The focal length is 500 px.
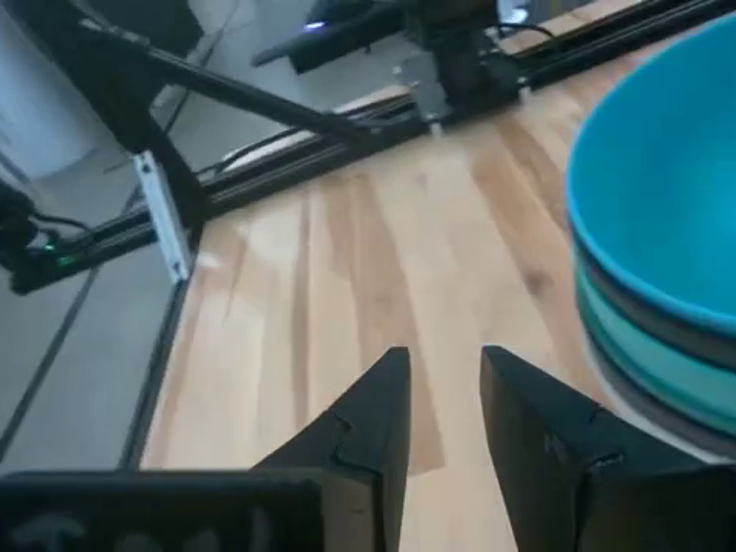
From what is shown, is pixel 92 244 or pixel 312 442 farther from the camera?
pixel 92 244

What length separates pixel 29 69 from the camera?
141.71 inches

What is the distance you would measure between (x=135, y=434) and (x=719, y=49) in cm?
45.3

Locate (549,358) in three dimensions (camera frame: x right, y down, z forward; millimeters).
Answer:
(117, 53, 314)

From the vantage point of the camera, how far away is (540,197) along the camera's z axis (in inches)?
16.90

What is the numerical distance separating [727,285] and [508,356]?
15.5 cm

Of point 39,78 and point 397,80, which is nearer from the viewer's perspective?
point 397,80

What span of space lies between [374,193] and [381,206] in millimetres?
26

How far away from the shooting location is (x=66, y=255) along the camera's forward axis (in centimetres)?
67.7

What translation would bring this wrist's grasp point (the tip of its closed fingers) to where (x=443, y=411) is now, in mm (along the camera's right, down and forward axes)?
(32, 68, 209)

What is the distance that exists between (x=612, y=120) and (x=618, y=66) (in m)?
0.409

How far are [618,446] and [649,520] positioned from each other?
0.015m

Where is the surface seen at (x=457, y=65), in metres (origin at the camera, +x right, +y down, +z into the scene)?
(0.100, -0.235, 0.550)

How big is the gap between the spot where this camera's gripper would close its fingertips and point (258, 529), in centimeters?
7.6

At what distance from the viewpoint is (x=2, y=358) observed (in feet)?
7.750

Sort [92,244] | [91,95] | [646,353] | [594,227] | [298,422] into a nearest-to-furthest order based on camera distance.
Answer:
[646,353] < [594,227] < [298,422] < [91,95] < [92,244]

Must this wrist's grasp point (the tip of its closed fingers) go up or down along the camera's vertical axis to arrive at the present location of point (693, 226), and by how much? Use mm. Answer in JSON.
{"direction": "up", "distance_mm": 41}

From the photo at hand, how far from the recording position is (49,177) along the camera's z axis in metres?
3.983

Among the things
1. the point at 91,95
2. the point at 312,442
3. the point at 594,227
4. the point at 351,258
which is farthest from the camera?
the point at 91,95

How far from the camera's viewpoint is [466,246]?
0.420 metres

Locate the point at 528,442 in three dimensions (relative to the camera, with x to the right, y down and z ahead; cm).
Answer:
(2.5, 2.6, 7.7)

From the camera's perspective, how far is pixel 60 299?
2.563 metres

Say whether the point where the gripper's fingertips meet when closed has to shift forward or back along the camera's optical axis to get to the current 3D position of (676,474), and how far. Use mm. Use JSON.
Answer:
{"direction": "back", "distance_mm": 65}

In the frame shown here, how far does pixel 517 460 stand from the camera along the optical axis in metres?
0.082

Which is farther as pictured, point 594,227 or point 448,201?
point 448,201

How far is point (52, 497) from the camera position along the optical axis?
36 mm

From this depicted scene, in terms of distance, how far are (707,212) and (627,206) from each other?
39 millimetres
